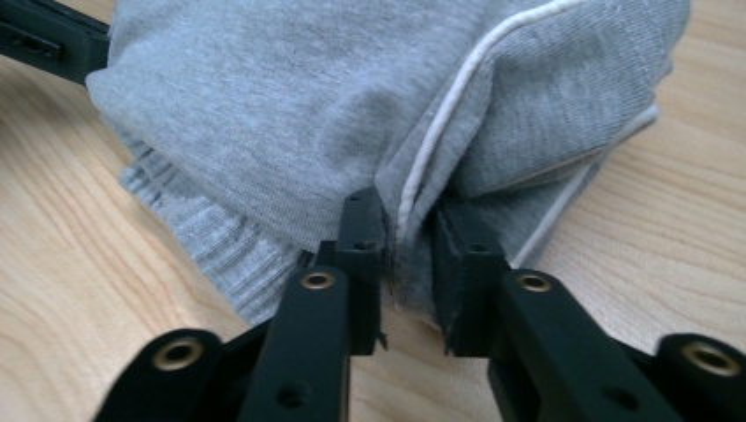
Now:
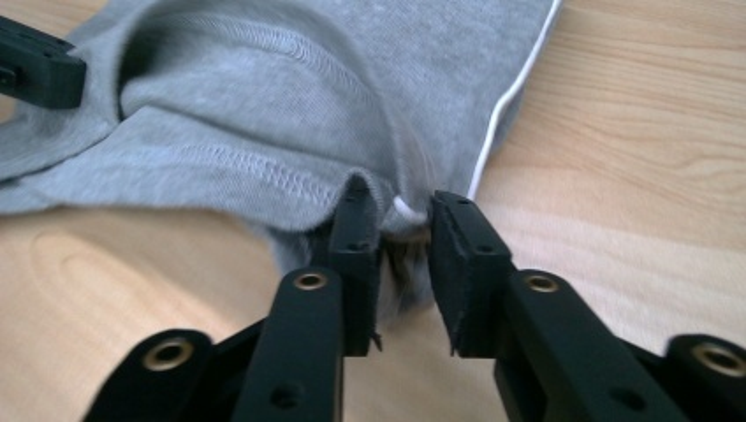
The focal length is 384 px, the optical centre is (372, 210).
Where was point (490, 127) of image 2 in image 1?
hidden
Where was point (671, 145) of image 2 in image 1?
out of view
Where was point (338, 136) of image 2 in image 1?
hidden
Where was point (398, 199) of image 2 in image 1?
moved
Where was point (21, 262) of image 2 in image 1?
out of view
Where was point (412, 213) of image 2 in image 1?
moved
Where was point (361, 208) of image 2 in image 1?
on the gripper
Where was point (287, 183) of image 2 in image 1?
hidden
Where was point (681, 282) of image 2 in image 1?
out of view
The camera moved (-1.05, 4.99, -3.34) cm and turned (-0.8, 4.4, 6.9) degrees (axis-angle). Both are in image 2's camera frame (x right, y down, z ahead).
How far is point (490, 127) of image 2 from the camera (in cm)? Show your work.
In image 1: hidden, so can't triangulate
Depth by eye ≈ 12.4 cm
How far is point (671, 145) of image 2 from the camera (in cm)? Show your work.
In image 1: out of view, so can't triangulate
Depth by eye ≈ 15.0 cm
